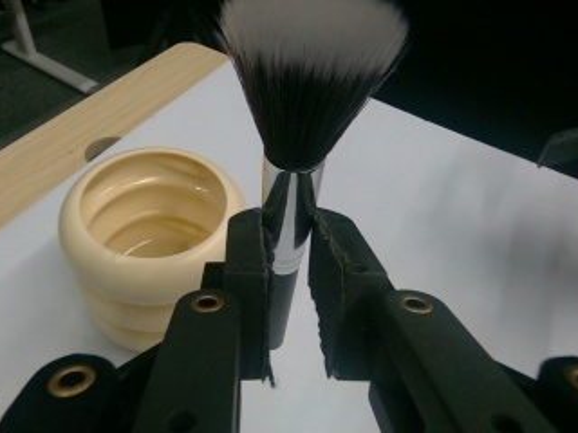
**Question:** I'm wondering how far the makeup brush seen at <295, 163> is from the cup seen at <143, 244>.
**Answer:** About 22.9 cm

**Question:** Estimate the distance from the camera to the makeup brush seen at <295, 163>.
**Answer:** About 8.5 cm

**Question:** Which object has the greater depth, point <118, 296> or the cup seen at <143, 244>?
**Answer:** The cup seen at <143, 244>

